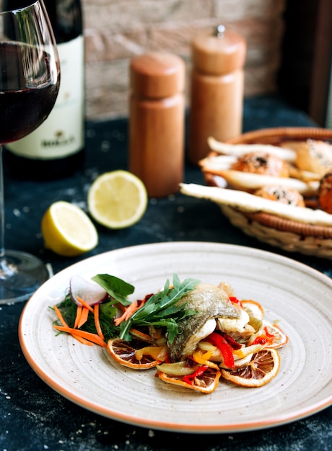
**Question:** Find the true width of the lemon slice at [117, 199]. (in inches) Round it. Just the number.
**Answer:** 2

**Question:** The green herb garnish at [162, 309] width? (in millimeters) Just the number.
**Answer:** 35

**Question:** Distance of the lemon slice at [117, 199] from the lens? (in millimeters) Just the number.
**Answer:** 1028

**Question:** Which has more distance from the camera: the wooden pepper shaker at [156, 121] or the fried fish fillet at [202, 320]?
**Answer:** wooden pepper shaker

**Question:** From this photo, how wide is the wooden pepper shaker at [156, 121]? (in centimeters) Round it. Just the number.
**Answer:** 6

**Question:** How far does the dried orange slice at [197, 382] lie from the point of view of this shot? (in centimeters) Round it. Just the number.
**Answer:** 76

